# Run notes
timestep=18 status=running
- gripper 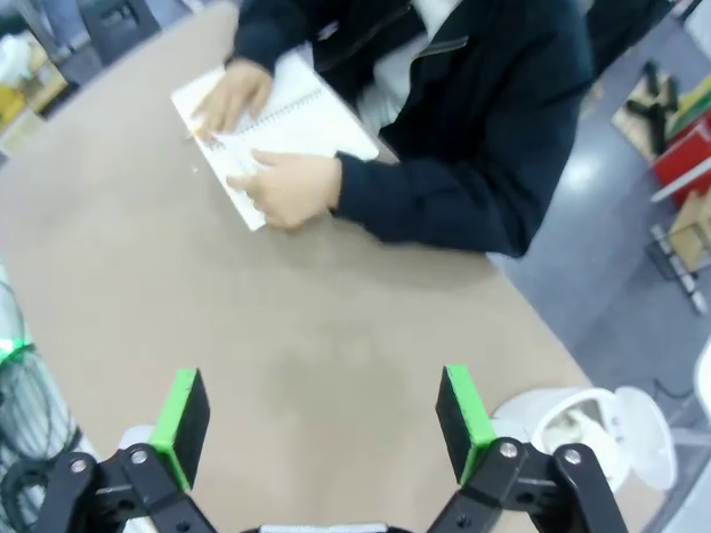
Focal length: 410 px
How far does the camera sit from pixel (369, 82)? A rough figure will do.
0.78 meters
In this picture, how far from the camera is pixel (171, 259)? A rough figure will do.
0.53 meters
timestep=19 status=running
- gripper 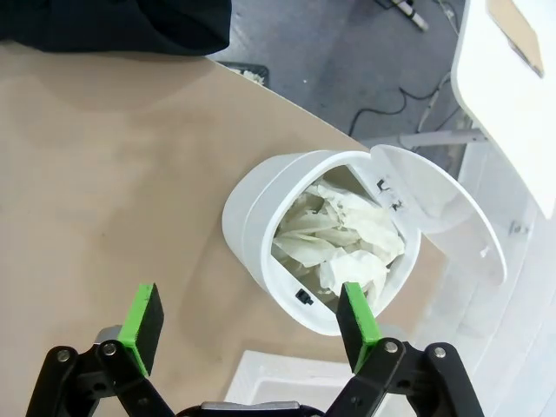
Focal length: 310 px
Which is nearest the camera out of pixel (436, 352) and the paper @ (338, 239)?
pixel (436, 352)
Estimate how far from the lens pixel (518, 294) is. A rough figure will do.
1.05 meters
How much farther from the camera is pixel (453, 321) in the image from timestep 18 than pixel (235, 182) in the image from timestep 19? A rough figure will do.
0.21 meters
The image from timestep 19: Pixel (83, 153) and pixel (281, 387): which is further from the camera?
pixel (281, 387)
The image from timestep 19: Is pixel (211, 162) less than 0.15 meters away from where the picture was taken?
no
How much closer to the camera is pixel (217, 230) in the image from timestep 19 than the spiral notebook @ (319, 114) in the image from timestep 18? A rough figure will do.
0.27 meters
